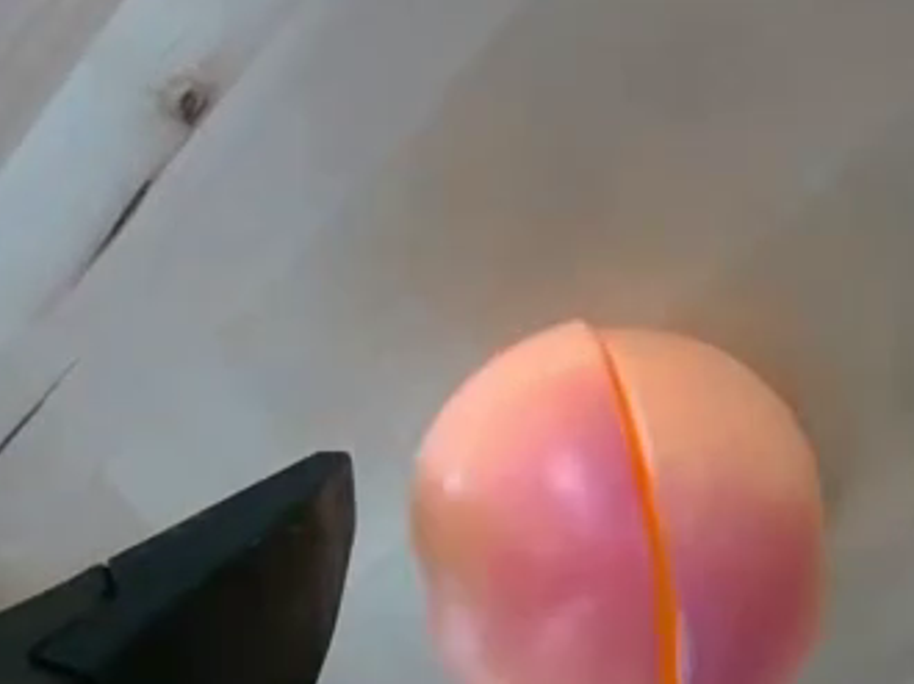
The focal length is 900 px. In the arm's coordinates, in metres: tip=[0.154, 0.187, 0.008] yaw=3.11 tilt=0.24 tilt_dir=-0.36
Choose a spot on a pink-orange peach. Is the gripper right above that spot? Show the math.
Pink-orange peach: pixel (619, 538)
Going straight down, the gripper lands at: (665, 501)
Error right in the image ≈ -0.003 m
Error up in the image ≈ 0.002 m
Image right, in the arm's axes = (cos(yaw), sin(yaw)) = (cos(3.11), sin(3.11)) = (-1.000, 0.032)
Image up, in the arm's axes = (-sin(yaw), cos(yaw)) = (-0.032, -1.000)
Move = error right × image right + error up × image up = -0.003 × (-1.000, 0.032) + 0.002 × (-0.032, -1.000) = (0.003, -0.002) m
Goal = tip + move = (0.154, 0.187) + (0.003, -0.002) = (0.157, 0.185) m
Length of the move = √(0.003² + (-0.002)²) = 0.004 m
Lined up (within 0.02 m)? 0.004 < 0.02, so yes
